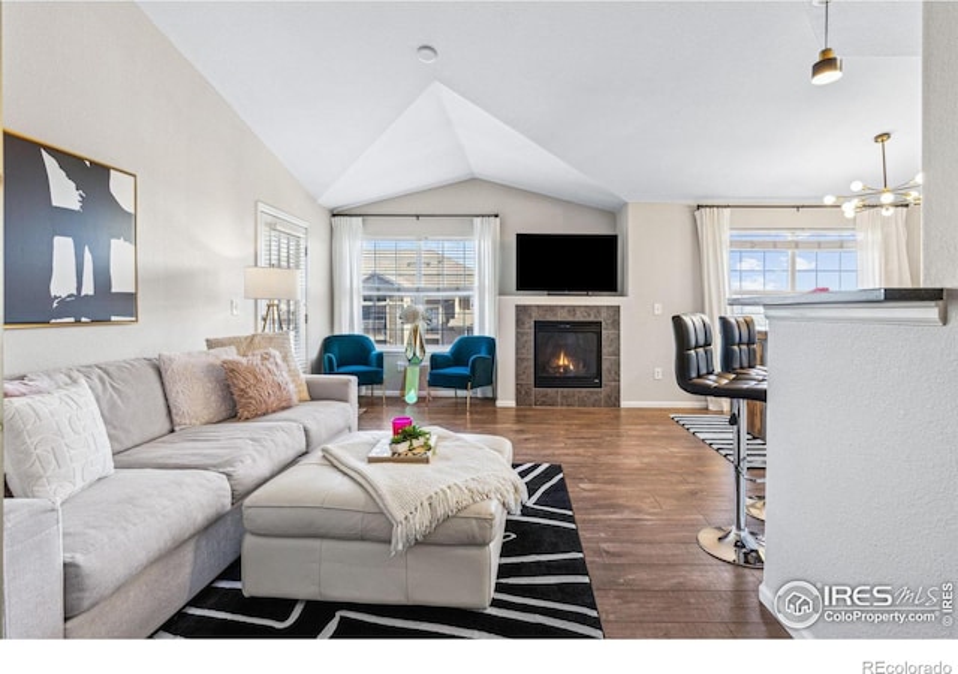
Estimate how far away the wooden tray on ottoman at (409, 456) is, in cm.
224.0
